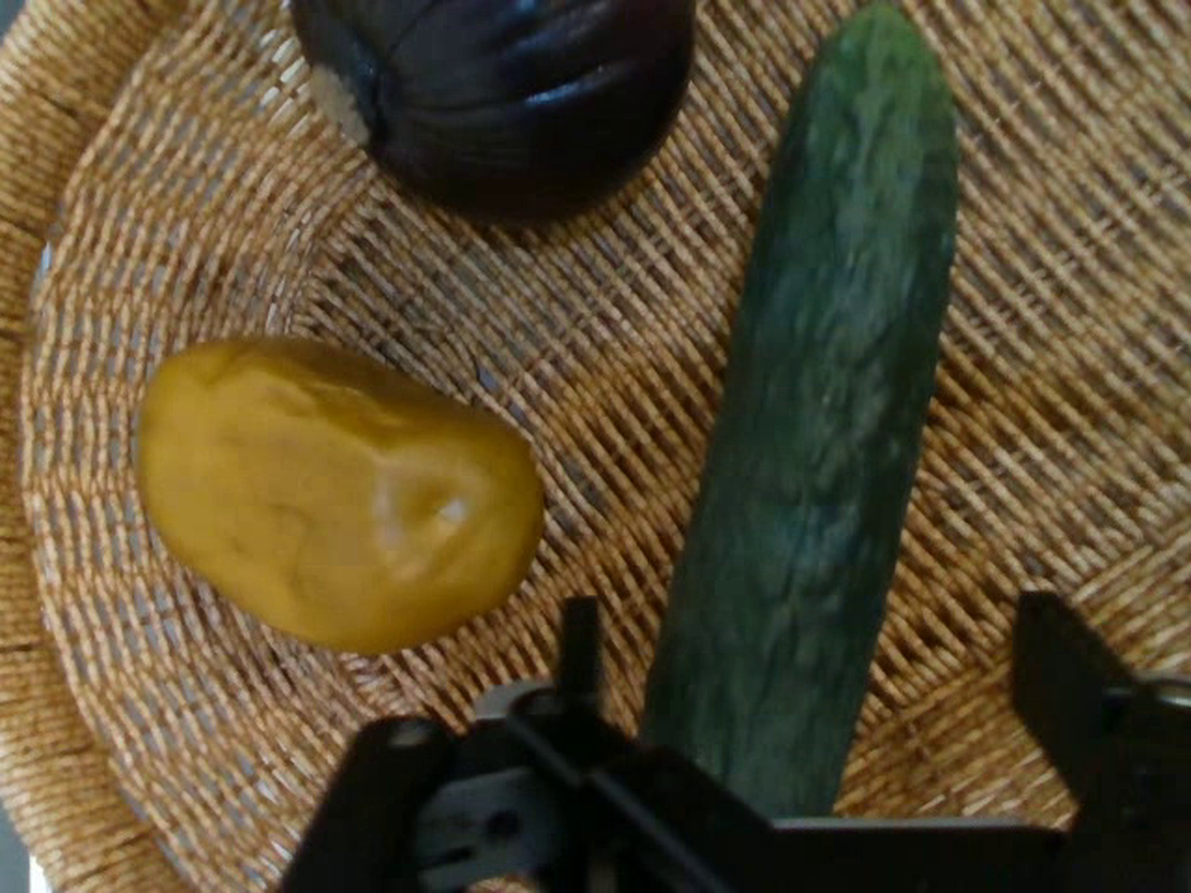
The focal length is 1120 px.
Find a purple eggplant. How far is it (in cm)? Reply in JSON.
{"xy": [492, 93], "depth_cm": 19.7}
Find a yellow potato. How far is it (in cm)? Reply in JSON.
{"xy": [337, 493], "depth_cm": 22.9}
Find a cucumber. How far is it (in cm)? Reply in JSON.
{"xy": [821, 447], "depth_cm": 19.6}
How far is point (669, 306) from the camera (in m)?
0.257
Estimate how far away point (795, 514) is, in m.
0.195
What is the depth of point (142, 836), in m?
0.245
